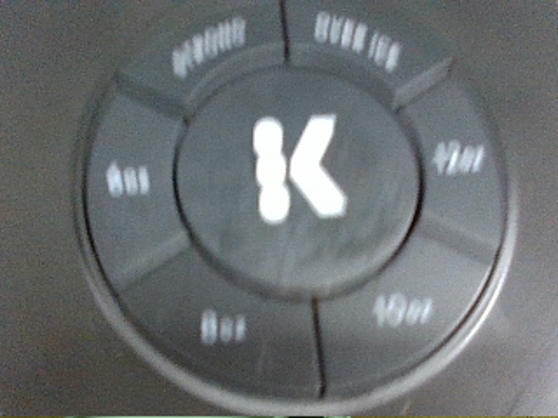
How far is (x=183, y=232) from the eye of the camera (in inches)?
3.29

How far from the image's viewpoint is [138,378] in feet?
0.26

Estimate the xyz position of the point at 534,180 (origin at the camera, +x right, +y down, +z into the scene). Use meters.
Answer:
(0.042, -0.005, 0.092)

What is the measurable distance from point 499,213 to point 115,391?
66 millimetres

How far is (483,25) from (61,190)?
0.08m

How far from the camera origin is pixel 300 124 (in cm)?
8.9

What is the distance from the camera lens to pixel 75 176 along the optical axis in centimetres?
8.5

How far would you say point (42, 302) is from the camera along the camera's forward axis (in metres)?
0.08

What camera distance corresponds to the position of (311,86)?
91 millimetres

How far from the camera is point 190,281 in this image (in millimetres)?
82

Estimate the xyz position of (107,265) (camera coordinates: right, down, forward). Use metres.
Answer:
(-0.027, 0.009, 0.081)

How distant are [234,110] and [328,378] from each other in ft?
0.15

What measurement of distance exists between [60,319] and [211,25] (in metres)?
0.05

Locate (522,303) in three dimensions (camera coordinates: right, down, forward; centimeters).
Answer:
(3.8, 1.5, 8.6)

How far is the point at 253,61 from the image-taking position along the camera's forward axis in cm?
9.2

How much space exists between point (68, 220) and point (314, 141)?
0.04 meters

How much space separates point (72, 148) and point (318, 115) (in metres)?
0.04

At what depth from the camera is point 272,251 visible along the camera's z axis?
0.08 m
